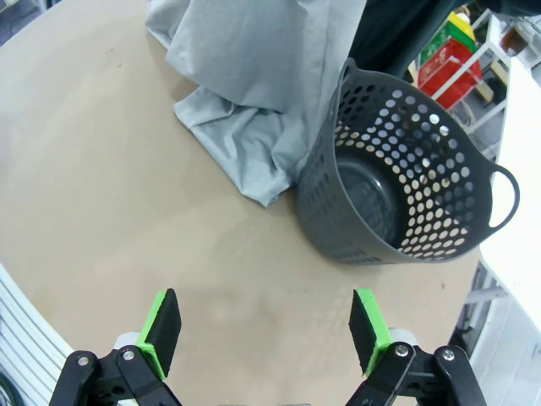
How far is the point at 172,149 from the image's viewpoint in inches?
18.52

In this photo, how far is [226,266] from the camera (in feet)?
1.429

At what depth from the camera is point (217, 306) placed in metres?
0.415

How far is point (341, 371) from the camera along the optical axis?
1.387 feet

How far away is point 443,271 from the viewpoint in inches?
20.39

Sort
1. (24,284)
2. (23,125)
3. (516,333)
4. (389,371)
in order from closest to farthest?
1. (389,371)
2. (24,284)
3. (23,125)
4. (516,333)

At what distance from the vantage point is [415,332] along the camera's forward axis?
46.8cm

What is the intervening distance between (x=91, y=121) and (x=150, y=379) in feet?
1.671

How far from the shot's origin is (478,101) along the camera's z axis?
7.166 feet

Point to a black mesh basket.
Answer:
[397,194]

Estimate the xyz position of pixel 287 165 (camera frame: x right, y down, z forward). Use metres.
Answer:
(0.027, -0.072, 0.480)

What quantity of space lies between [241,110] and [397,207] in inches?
12.56

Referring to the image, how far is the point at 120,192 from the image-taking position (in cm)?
43.1

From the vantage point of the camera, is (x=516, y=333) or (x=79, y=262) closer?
(x=79, y=262)

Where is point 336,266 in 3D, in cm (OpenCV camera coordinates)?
(10.4, 8.7, 47.2)

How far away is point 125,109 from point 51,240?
252mm

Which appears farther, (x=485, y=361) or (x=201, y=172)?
(x=485, y=361)

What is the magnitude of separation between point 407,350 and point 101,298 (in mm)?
418
